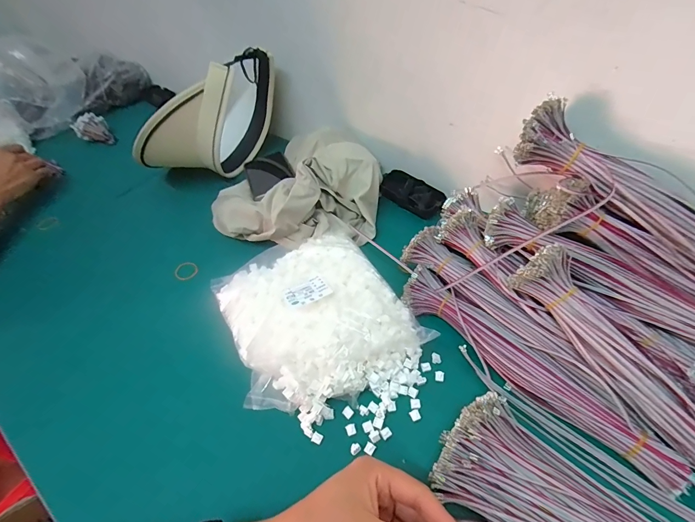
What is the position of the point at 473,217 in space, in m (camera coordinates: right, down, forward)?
(0.147, -0.050, 0.427)

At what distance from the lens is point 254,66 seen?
0.609 m

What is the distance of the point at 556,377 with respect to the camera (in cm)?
36.0

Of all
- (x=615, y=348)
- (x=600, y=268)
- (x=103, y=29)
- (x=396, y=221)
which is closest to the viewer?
(x=615, y=348)

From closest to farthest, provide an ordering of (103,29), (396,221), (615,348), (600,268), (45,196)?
(615,348) → (600,268) → (396,221) → (45,196) → (103,29)

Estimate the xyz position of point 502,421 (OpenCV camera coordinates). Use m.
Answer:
(0.145, 0.150, 0.342)

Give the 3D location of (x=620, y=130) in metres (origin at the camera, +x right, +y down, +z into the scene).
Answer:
(0.284, -0.135, 0.381)

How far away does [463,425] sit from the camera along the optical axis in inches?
13.09

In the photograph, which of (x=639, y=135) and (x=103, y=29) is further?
(x=103, y=29)

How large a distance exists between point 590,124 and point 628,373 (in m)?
0.256

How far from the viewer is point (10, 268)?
581 mm

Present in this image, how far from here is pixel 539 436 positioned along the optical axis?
348 millimetres

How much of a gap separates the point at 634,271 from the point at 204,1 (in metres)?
1.262

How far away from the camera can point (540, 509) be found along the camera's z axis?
30.0 centimetres

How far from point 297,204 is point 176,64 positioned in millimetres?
821

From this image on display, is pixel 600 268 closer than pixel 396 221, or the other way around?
pixel 600 268

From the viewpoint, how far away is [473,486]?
31.4cm

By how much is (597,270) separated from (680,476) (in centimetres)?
18.0

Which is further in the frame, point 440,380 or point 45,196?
point 45,196

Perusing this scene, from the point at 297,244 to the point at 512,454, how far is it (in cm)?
32.9

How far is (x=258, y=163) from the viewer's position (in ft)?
2.300

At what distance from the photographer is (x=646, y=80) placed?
0.350 m

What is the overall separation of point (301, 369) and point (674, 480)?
0.332 meters
